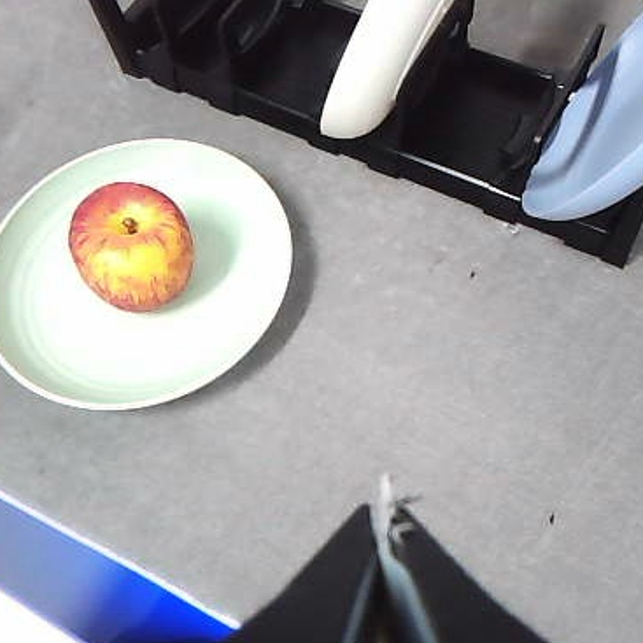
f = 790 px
[request] Which would you need a smaller bag to carry, the plate at x=83, y=353 or the apple?
[reply] The apple.
[request] Held at the same distance in front of a wrist camera, which would block more of the view, the plate at x=83, y=353 or the apple?
[reply] The plate.
